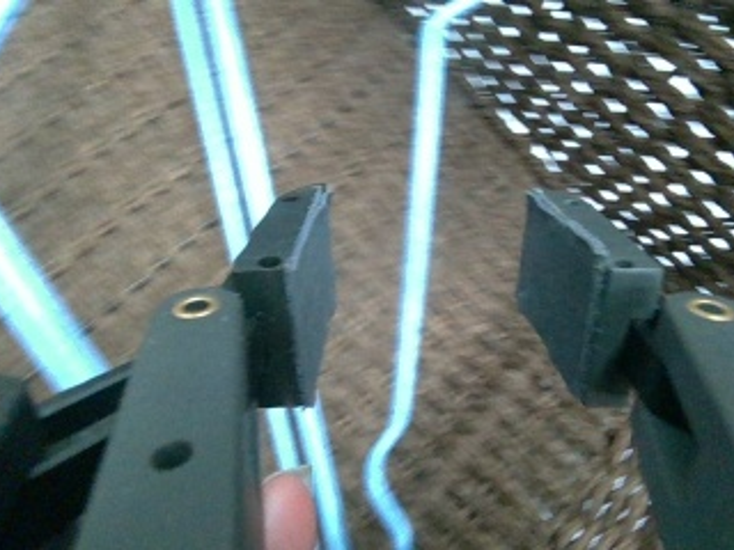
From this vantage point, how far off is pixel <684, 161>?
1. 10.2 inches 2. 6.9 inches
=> 2
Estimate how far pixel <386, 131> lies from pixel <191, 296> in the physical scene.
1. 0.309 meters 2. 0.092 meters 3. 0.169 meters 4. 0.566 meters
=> 3
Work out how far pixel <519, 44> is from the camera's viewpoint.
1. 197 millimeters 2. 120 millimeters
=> 1
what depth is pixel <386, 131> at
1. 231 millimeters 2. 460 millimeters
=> 1
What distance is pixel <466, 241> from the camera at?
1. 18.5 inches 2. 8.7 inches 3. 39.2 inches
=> 2
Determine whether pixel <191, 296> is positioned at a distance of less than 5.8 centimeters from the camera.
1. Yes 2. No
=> 2
